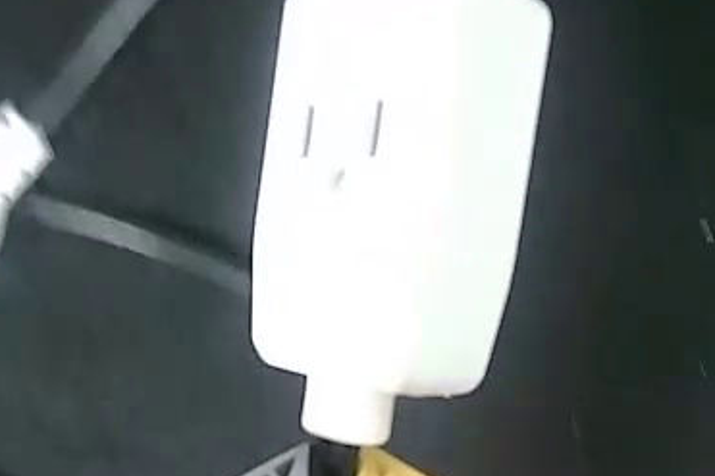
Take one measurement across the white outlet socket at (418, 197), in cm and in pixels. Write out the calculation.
True size ~ 3.7 cm
Edge pixels: (261, 174), (523, 213)
Size in the image = sqrt((523 - 261)**2 + (213 - 174)**2) = 265 px
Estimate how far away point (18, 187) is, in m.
0.202
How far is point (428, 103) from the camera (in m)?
0.108
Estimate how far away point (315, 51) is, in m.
0.118
